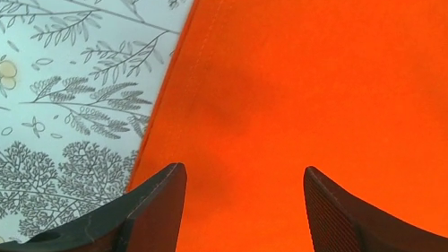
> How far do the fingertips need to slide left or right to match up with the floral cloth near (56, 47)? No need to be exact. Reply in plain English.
About 11 cm to the left, I think.
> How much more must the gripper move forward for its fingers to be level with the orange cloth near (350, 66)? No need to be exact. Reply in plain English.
Something like 8 cm.
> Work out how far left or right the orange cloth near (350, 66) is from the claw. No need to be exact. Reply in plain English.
6 cm to the right, roughly.
